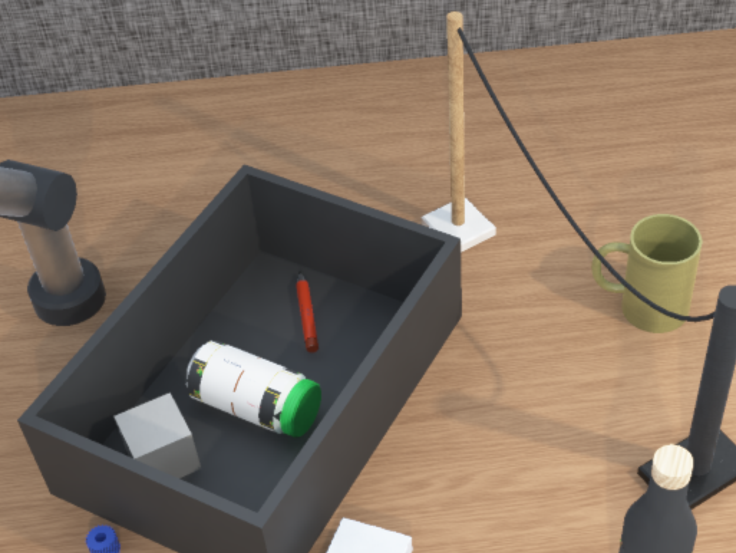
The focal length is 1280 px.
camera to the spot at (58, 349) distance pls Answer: 1.39 m.
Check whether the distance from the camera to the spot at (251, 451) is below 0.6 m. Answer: No.
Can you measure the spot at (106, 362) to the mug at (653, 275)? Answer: 0.55 m.
